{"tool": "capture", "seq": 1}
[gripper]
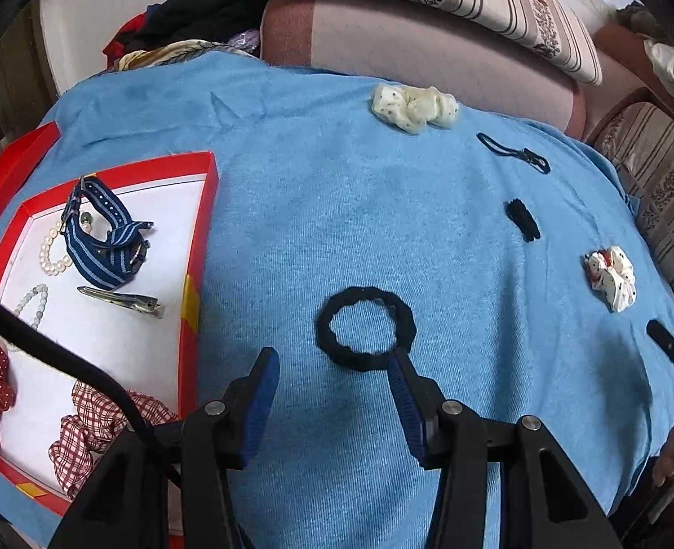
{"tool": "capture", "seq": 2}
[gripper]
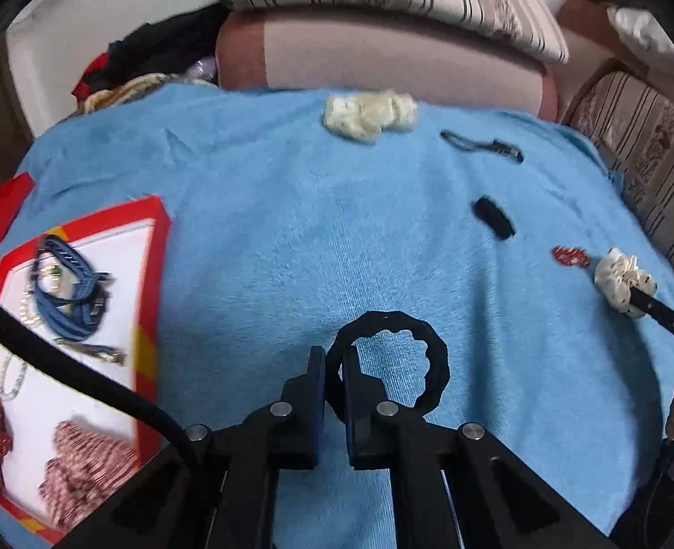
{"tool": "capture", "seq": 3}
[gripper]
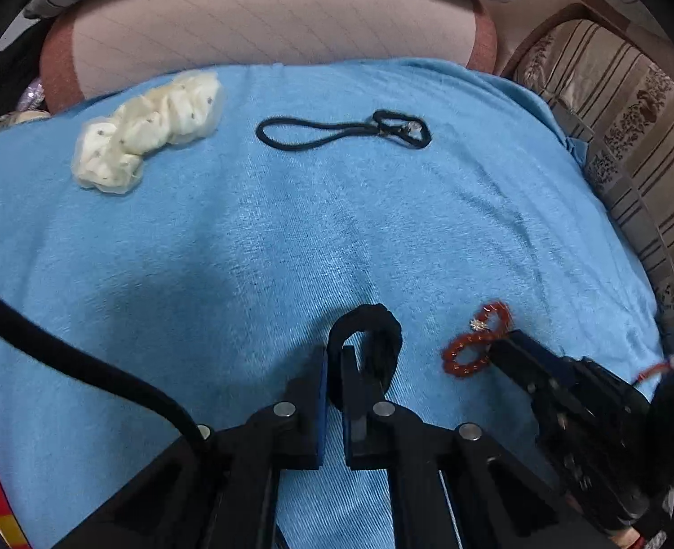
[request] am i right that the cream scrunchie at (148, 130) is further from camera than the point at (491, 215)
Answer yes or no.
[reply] No
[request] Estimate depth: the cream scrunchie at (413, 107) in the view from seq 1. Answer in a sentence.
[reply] In camera coordinates, the cream scrunchie at (413, 107) in the view from seq 1 has a depth of 28 centimetres.
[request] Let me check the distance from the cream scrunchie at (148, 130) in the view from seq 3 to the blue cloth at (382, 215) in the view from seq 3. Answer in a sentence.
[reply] In the real scene, the cream scrunchie at (148, 130) in the view from seq 3 and the blue cloth at (382, 215) in the view from seq 3 are separated by 18 centimetres, point to point.
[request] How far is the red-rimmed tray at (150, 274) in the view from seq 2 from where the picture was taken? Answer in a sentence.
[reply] Measured from the camera, the red-rimmed tray at (150, 274) in the view from seq 2 is 15 centimetres away.
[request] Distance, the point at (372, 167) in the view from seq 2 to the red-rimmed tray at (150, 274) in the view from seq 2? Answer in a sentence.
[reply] Taking depth into account, the point at (372, 167) in the view from seq 2 and the red-rimmed tray at (150, 274) in the view from seq 2 are 22 centimetres apart.
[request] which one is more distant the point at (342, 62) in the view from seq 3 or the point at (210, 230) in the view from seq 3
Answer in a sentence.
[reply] In terms of distance to the camera, between the point at (342, 62) in the view from seq 3 and the point at (210, 230) in the view from seq 3 the larger belongs to the point at (342, 62) in the view from seq 3.
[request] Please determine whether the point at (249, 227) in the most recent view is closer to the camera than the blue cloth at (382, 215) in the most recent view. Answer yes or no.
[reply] Yes
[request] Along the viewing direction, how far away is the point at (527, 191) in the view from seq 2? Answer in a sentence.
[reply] The point at (527, 191) in the view from seq 2 lies at roughly 28 centimetres from the camera.
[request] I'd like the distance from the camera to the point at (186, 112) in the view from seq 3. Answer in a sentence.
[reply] The range from the camera to the point at (186, 112) in the view from seq 3 is 15 centimetres.
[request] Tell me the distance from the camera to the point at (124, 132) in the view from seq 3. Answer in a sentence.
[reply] The estimated depth of the point at (124, 132) in the view from seq 3 from the camera is 13 centimetres.
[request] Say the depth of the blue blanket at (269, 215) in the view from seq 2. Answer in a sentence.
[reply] Judging by eye, the blue blanket at (269, 215) in the view from seq 2 is 21 centimetres from the camera.
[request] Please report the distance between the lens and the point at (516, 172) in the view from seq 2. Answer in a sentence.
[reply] The z-distance from the camera to the point at (516, 172) in the view from seq 2 is 30 centimetres.
